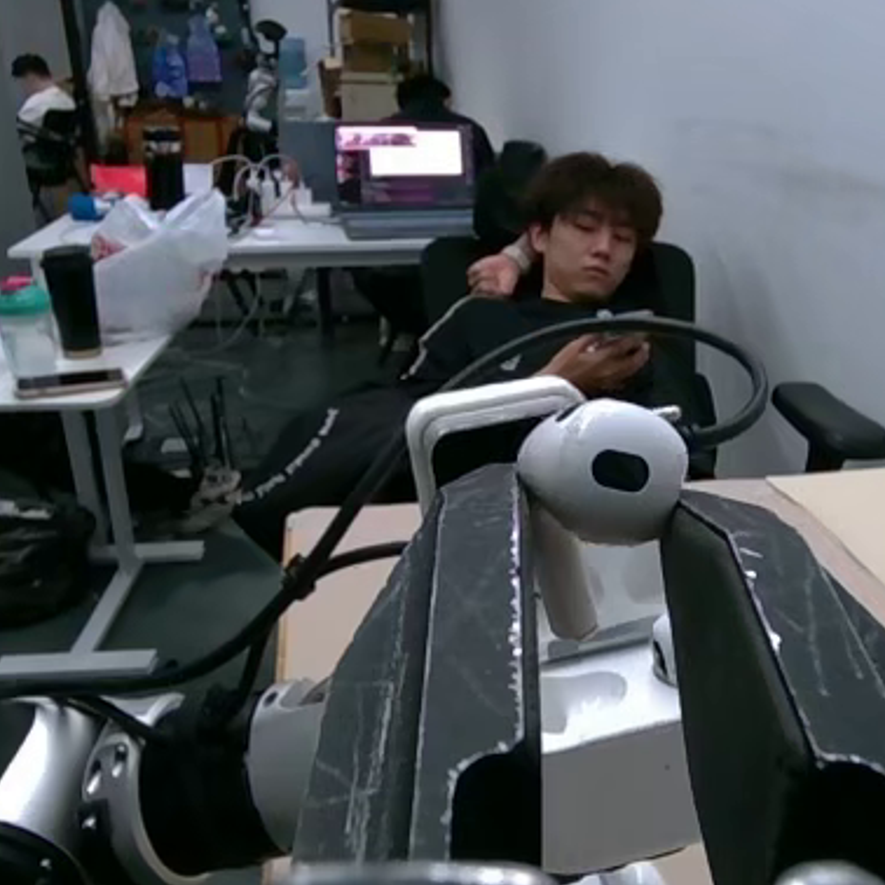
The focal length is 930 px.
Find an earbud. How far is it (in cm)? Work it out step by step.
Pixel: (605, 464)
Edges: (566, 526), (646, 408)
Span in pixels = √((646 - 566)² + (526 - 408)²) = 143 px
True span ≈ 1.5 cm
Distance = focal length × true span / span in pixels = 930 × 1.5 / 143 = 9.8 cm
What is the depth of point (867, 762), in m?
0.060
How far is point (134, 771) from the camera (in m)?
0.297
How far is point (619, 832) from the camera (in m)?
0.174
